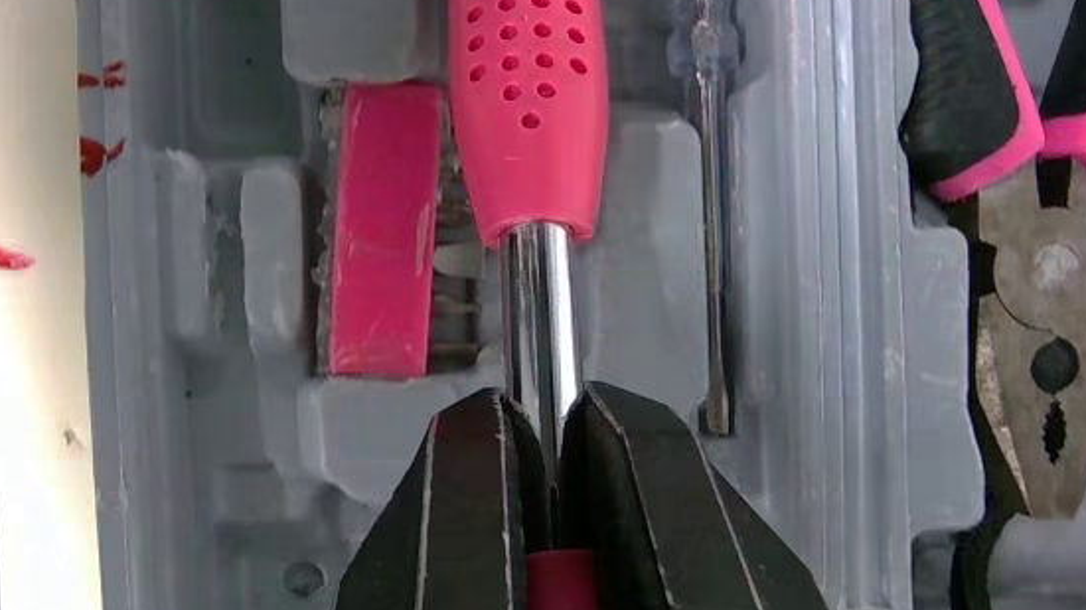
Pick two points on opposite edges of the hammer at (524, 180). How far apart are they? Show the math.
Physical span ≈ 1.8 cm
Endpoints: (467, 182), (601, 179)
Apparent span = √((601 - 467)² + (182 - 179)²) = 134 px
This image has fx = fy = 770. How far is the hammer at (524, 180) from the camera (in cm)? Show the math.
Depth = focal length × physical span / apparent span = 770 × 1.8 / 134 = 10.3 cm
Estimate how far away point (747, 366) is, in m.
0.13
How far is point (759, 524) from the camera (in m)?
0.07
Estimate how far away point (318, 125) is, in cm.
12.6
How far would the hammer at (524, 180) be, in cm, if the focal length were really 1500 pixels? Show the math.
Depth = focal length × physical span / apparent span = 1500 × 1.8 / 134 = 20.1 cm
